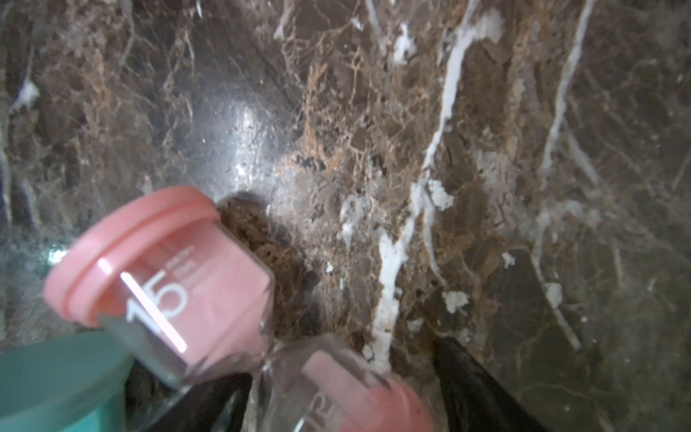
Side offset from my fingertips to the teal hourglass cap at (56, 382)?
That's 88 mm to the left.
